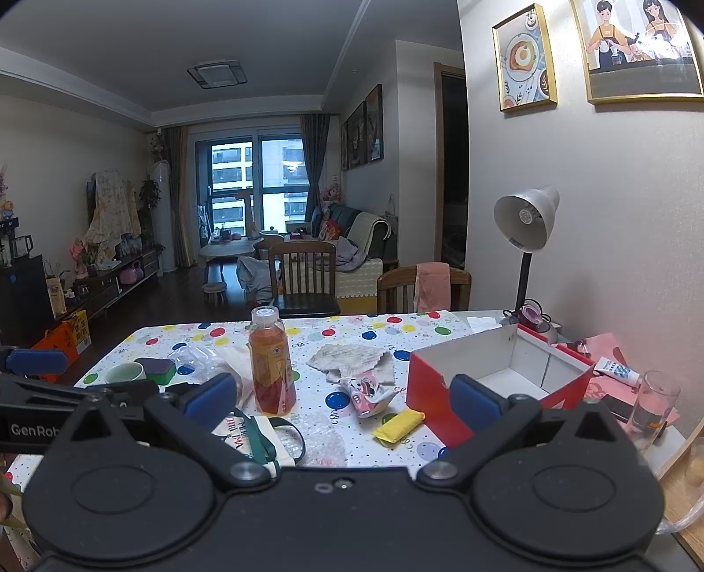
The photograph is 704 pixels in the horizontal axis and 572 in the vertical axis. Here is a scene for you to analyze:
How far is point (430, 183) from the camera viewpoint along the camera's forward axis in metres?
2.29

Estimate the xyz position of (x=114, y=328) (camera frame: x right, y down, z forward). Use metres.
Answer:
(-2.205, 0.269, 2.577)

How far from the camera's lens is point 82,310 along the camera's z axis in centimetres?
216.4

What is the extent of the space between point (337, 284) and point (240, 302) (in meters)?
1.46

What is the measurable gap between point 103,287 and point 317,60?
10.789ft

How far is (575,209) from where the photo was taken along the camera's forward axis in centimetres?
74.5

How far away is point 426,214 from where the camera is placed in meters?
2.37

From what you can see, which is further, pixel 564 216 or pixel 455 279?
pixel 455 279

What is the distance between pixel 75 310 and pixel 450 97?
11.883 ft

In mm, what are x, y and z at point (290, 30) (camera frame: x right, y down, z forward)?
(-468, -2325, 2096)

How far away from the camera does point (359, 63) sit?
2443 millimetres

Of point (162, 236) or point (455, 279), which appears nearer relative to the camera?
point (455, 279)

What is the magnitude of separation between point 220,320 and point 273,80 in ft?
9.66

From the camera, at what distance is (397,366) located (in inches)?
27.29

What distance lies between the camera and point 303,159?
4.84m

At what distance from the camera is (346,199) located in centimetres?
432.5

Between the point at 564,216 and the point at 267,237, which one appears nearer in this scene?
the point at 564,216

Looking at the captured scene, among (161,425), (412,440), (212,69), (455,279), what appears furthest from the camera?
(212,69)

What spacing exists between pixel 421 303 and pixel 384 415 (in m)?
0.94

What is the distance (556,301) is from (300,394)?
2.653 ft

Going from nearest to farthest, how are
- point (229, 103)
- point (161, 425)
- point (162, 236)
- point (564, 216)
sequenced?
1. point (161, 425)
2. point (564, 216)
3. point (229, 103)
4. point (162, 236)

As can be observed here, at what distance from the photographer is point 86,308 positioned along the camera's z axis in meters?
2.34

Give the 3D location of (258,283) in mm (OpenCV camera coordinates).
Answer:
(-750, -142, 2792)
